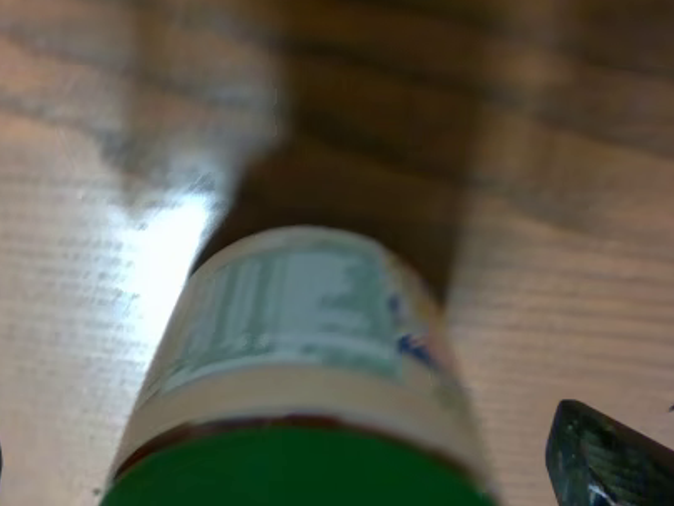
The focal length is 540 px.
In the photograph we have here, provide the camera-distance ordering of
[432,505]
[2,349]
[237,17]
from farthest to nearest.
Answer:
[2,349] → [237,17] → [432,505]

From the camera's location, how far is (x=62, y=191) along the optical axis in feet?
0.393

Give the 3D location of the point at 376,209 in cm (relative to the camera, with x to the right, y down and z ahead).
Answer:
(0.8, -1.0, 12.4)

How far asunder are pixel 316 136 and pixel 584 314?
7.9 cm

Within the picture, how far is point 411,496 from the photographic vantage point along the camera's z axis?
66 millimetres

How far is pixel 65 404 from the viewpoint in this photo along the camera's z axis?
0.502 feet

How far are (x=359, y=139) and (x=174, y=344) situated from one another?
0.187ft

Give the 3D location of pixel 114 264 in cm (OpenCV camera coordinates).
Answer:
(-5.6, 0.3, 13.0)

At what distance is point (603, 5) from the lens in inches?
4.17

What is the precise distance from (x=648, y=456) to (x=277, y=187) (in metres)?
0.081

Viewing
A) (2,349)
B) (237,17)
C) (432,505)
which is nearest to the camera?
(432,505)

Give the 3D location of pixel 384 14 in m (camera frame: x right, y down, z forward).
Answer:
(0.009, -0.045, 0.105)

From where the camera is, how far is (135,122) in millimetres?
113

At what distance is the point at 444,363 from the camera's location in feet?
0.325

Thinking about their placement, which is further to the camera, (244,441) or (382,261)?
(382,261)

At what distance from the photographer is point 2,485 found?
0.561 ft

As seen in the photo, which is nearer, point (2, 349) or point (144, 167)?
point (144, 167)

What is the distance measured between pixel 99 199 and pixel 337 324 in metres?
0.069

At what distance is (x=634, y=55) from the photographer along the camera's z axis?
0.111m

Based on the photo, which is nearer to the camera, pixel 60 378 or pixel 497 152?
pixel 497 152

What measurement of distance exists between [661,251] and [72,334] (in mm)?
147

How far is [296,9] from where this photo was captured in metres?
0.104

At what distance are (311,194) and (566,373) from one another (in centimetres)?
8.3
